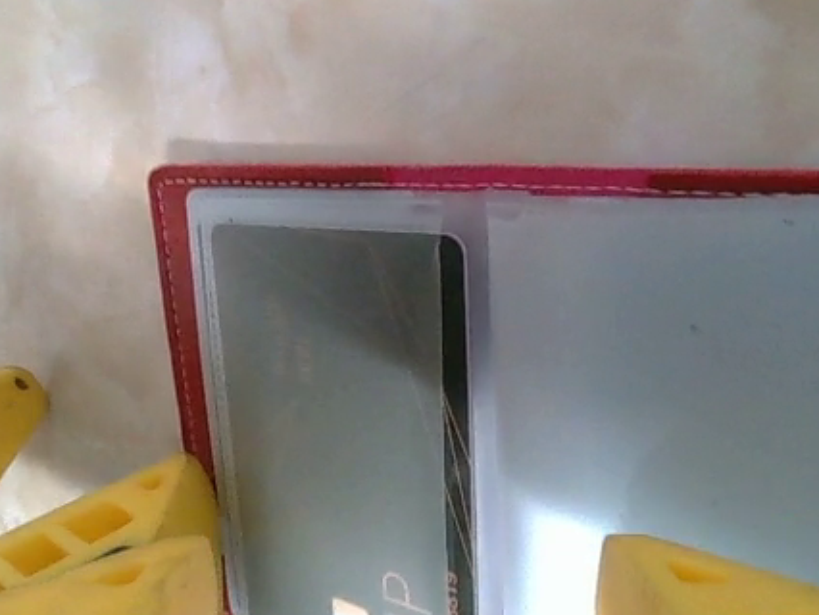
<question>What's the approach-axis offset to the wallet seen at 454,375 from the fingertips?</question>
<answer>3.4 cm</answer>
